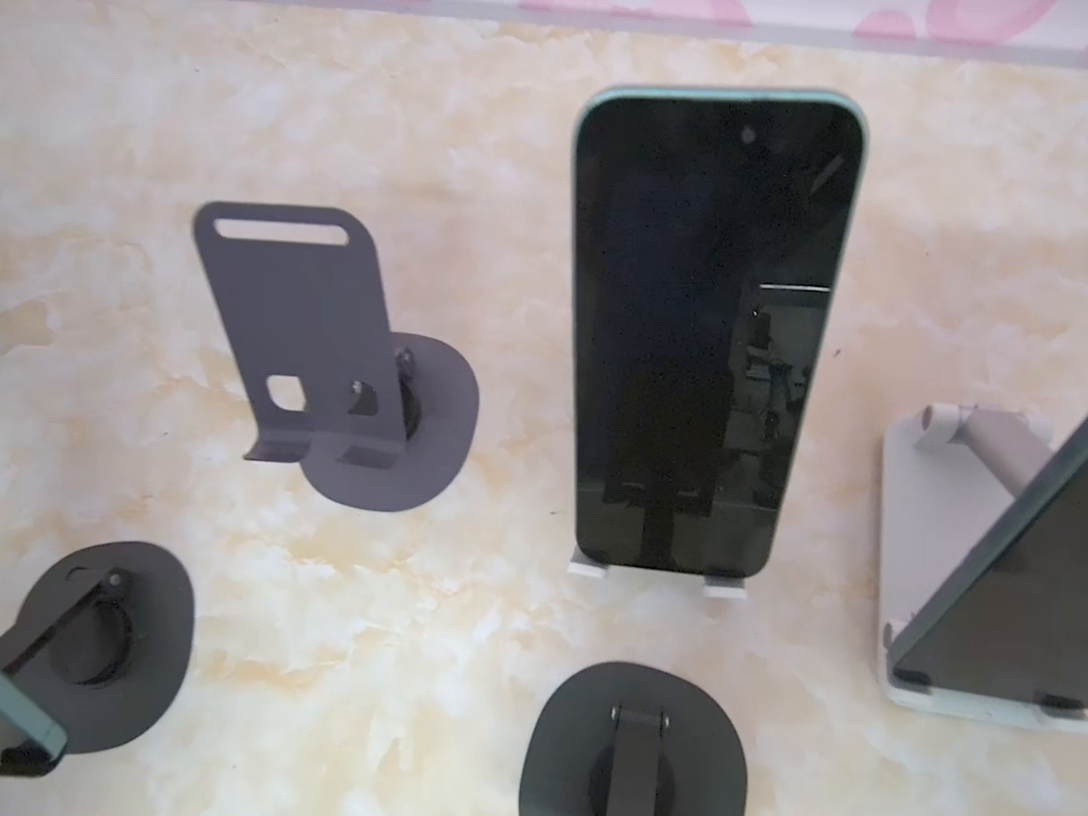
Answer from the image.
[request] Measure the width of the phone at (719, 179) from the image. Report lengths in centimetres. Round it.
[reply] 7 centimetres
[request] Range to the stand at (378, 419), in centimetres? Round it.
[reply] 23 centimetres
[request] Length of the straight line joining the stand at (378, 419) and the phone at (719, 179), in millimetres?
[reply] 139 millimetres
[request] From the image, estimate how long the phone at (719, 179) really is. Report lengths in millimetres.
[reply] 145 millimetres
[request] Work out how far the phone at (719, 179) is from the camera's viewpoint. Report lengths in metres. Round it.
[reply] 0.16 metres
